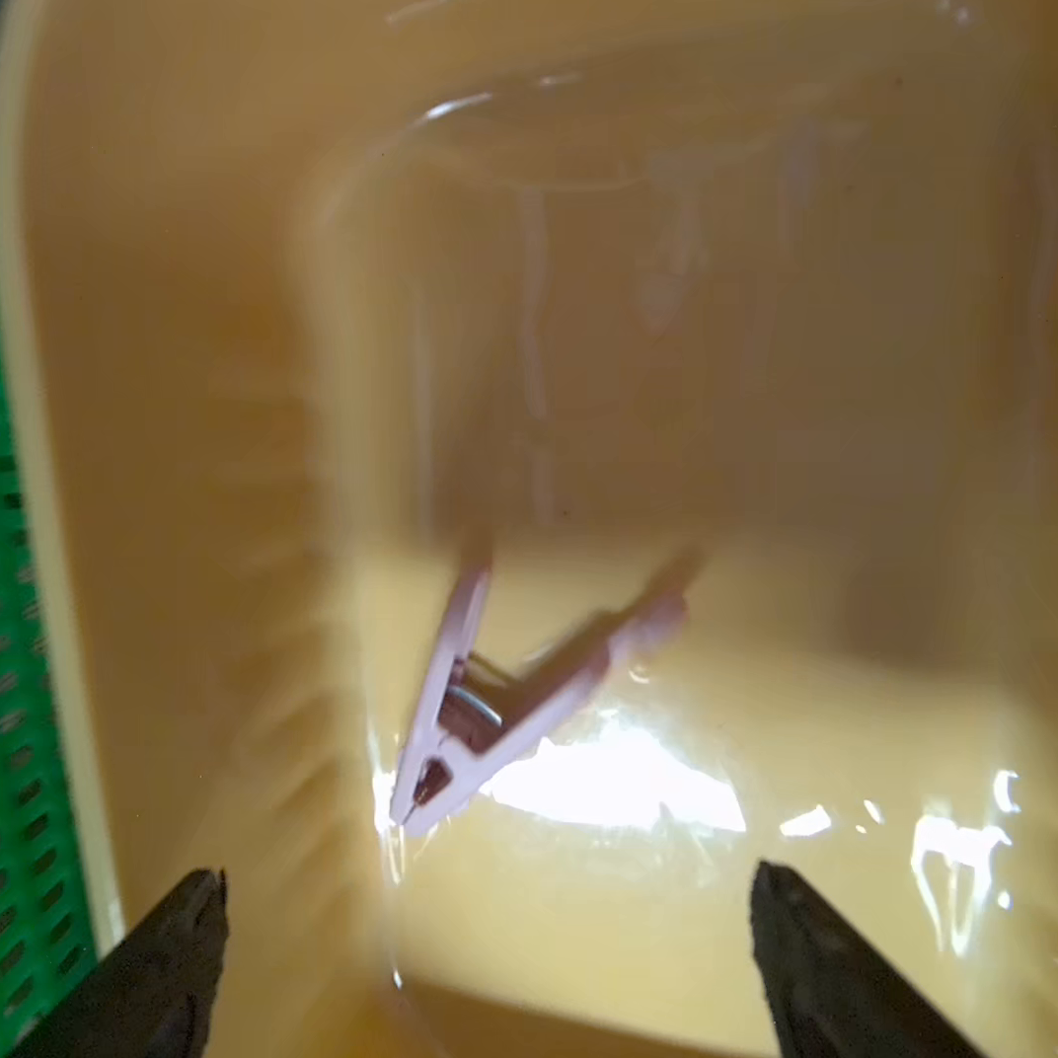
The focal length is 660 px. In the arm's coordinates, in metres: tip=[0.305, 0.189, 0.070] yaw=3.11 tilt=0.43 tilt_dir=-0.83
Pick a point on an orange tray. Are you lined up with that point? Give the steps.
Orange tray: at (180, 468)
Spot straight below the gripper: (561, 739)
Gap right in the image ≈ -0.057 m
Gap up in the image ≈ 0.057 m
Image right, in the arm's axes = (cos(yaw), sin(yaw)) = (cos(3.11), sin(3.11)) = (-1.000, 0.032)
Image up, in the arm's axes = (-sin(yaw), cos(yaw)) = (-0.032, -1.000)
Move = gap right · image right + gap up · image up = -0.057 · (-1.000, 0.032) + 0.057 · (-0.032, -1.000) = (0.055, -0.059) m
Target = tip + move = (0.305, 0.189) + (0.055, -0.059) = (0.360, 0.130) m
Distance to move = √(0.055² + (-0.059)²) = 0.081 m
Lined up (within 0.02 m)? 0.081 ≥ 0.02, so no
